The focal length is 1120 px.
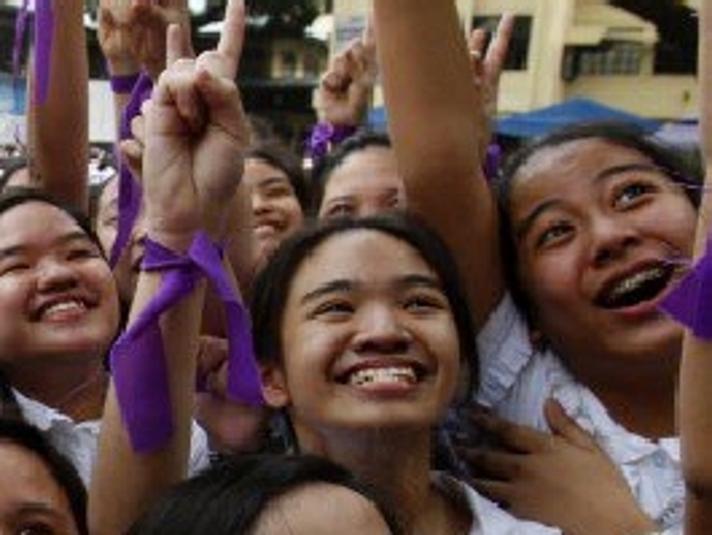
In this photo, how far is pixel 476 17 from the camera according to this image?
71.1 feet

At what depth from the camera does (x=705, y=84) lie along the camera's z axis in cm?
212

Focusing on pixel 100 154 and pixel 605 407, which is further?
pixel 100 154

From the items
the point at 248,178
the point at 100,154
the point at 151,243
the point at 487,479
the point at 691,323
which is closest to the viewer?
the point at 691,323

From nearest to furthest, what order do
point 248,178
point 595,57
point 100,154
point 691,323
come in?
point 691,323 → point 248,178 → point 100,154 → point 595,57

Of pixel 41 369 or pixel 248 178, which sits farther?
pixel 248 178

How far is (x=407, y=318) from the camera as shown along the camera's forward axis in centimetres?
191

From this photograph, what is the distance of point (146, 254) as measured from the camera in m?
1.58

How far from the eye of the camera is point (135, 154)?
211 centimetres

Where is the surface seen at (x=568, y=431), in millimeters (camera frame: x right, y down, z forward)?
(365, 285, 2041)

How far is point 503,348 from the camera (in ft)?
7.21

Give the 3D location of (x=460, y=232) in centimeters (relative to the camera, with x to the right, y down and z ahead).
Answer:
(19, -7, 215)

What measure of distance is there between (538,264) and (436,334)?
1.02 feet

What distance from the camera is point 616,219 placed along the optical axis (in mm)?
2077

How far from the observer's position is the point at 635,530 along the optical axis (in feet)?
5.99

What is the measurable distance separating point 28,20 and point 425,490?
169 cm

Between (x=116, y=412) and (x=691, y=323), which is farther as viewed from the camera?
(x=116, y=412)

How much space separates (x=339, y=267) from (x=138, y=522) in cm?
61

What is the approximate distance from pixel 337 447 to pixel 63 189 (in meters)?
1.38

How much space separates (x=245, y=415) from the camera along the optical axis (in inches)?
89.2

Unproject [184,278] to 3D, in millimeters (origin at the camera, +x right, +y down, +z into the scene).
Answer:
(-240, 15, 1539)

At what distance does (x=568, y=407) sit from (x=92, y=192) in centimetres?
208

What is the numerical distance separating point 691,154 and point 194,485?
1621 mm
